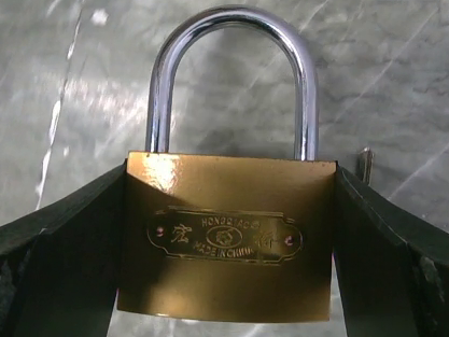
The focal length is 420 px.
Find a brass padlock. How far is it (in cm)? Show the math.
Position in the image: (228, 242)
Opposite edges: (222, 319), (238, 7)
Size in pixels = sqrt((238 - 222)^2 + (319 - 7)^2) = 312 px
Actual size ≈ 9.8 cm
Distance = focal length * actual size / size in pixels = 420 * 9.8 / 312 = 13.2 cm
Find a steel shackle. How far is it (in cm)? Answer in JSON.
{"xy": [223, 16], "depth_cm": 14.0}
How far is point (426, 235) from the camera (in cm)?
8.4
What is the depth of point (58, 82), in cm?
18.1
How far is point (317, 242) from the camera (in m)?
0.128
